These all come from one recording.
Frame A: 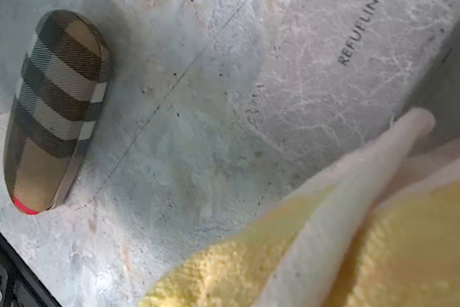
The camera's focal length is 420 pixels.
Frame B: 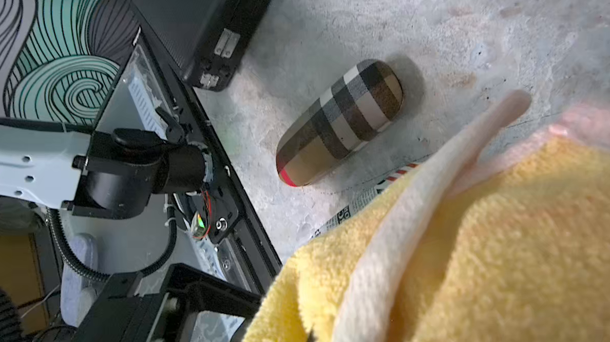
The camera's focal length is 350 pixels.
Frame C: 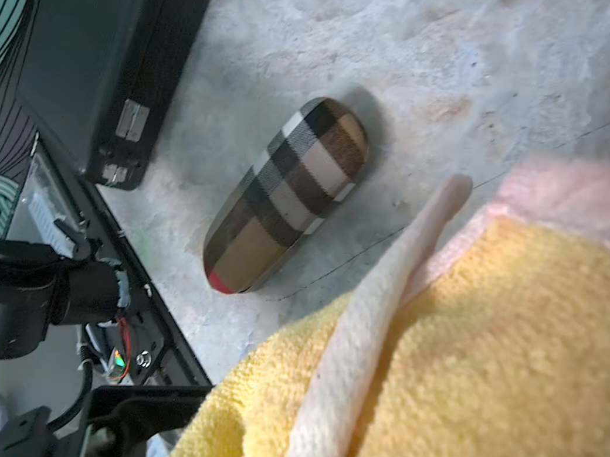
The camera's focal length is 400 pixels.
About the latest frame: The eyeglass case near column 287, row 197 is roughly 6.4 centimeters across.
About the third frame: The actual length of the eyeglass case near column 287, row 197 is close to 16.2 centimeters.
